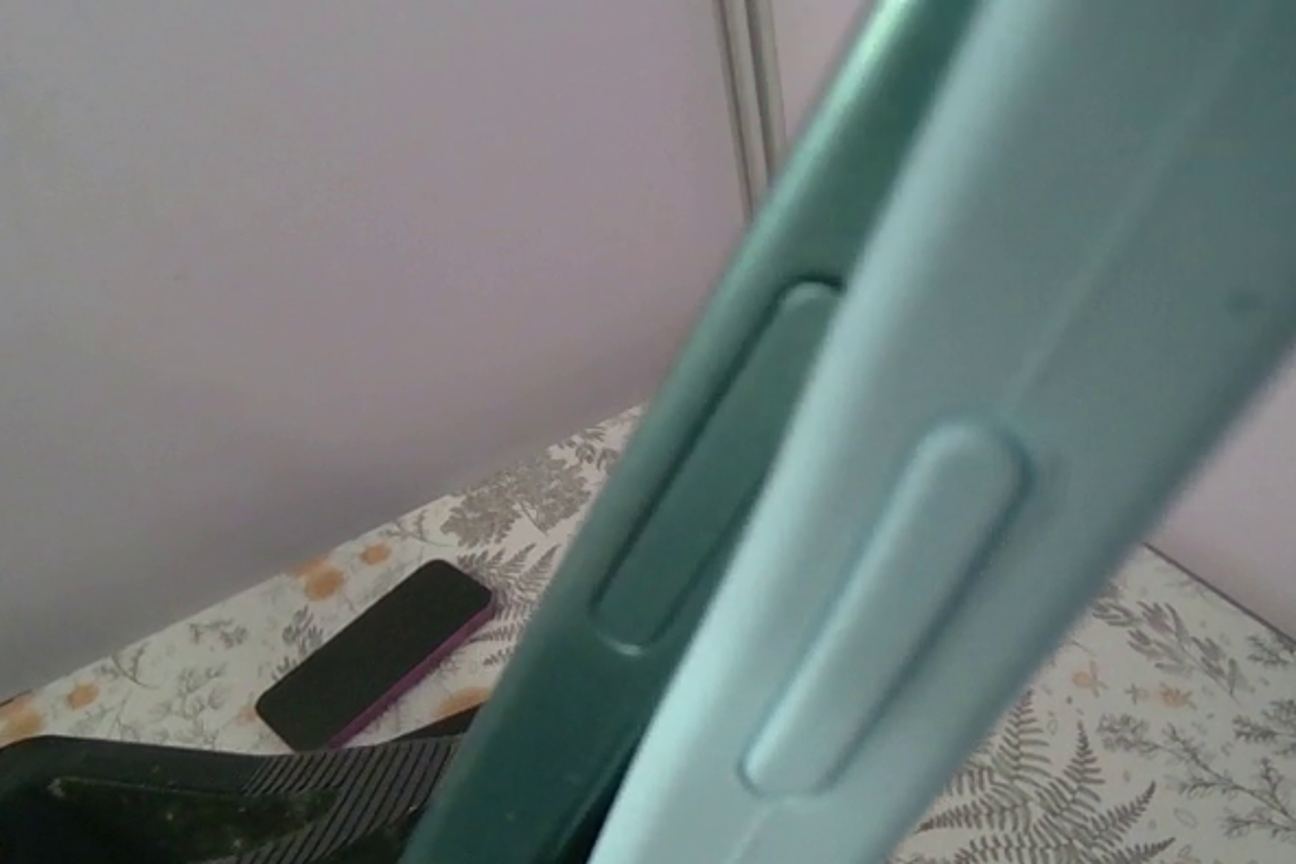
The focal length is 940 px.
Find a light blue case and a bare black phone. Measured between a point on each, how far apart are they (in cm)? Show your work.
Light blue case: at (1178, 152), depth ≈ 3.3 cm
Bare black phone: at (333, 694), depth ≈ 55.5 cm
Difference in the image plane ≈ 24.6 cm
Depth difference = 55.5 - 3.3 = 52.2 cm
Distance = √(difference in the image plane² + depth difference²) = √(24.6² + 52.2²) = 57.7 cm
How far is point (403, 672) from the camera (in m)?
0.557
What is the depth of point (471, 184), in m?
0.633
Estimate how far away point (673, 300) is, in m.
0.761
